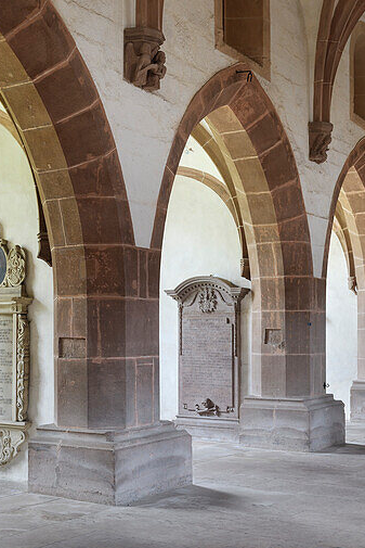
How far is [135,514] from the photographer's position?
607 cm

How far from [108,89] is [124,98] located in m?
0.20

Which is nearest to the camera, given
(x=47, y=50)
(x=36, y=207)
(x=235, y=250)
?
(x=47, y=50)

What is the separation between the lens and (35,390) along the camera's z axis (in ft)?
30.5

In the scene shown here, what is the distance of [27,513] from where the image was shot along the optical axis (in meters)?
6.08

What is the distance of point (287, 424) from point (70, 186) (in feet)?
12.9

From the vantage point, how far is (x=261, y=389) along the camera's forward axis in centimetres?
996

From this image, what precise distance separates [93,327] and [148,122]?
5.37 ft

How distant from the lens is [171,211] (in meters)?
12.3

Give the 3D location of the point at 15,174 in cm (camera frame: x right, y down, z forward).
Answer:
(-169, -101, 954)

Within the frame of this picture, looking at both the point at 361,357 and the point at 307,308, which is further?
the point at 361,357

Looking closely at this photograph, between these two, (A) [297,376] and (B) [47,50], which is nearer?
(B) [47,50]

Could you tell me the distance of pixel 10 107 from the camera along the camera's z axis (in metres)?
6.71

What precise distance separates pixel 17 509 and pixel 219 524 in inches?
52.3

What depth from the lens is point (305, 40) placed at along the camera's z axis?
10.4 meters

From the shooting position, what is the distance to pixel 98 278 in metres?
6.89

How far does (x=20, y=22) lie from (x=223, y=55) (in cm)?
278

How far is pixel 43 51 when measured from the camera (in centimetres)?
628

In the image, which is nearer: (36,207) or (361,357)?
(36,207)

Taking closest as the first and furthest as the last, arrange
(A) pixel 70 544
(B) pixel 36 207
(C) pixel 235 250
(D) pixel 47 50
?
(A) pixel 70 544 → (D) pixel 47 50 → (B) pixel 36 207 → (C) pixel 235 250

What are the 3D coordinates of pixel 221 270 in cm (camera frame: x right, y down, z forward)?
(47, -4, 1163)

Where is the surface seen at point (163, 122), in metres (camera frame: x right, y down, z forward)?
(-0.15, -1.19, 7.44)

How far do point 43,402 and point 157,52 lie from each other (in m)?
3.77
